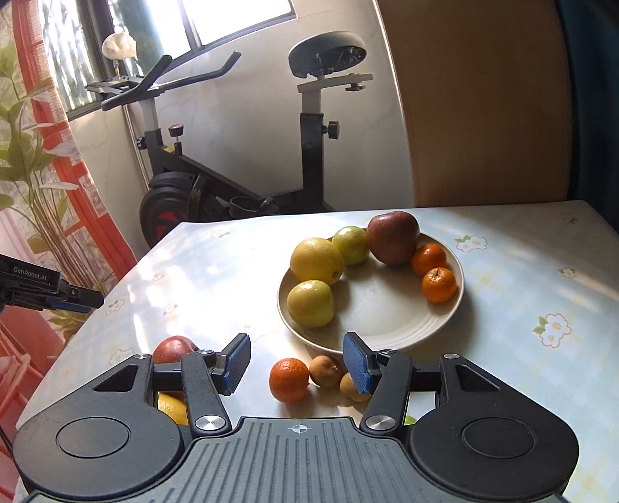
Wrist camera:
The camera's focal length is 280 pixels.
Pick the nearer of the spot at pixel [242, 201] and the spot at pixel [149, 485].
=> the spot at pixel [149, 485]
Tell me the distance from the viewpoint to the spot at pixel [332, 223]. Round it.
=> 47 centimetres
The spot at pixel [383, 255] closer than 60 centimetres to the lens? Answer yes or no.
=> yes
What is the distance between the camera and the spot at pixel [68, 161]? Round it.
=> 62 centimetres
Please compute the straight-line distance between the spot at pixel [242, 201] and the spot at pixel [149, 485]. Round it.
=> 78 centimetres
